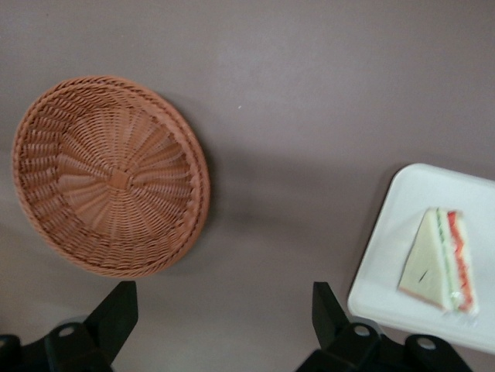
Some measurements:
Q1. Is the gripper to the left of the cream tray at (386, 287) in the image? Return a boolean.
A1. True

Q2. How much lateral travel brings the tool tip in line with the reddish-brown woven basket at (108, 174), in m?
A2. Left: 0.204 m.

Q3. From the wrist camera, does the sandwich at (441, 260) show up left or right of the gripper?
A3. Right.

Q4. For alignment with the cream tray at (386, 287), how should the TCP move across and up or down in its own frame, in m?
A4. Right: 0.235 m, down: 0.157 m.

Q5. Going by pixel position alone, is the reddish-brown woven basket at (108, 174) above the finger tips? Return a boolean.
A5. True.

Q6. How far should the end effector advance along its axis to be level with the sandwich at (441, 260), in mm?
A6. 226 mm.

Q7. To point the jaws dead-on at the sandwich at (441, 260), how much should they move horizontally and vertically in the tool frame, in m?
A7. Right: 0.271 m, down: 0.080 m.

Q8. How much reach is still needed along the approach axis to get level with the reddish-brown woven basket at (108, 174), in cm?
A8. 30.8 cm.

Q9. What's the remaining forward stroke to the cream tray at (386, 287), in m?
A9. 0.297 m.

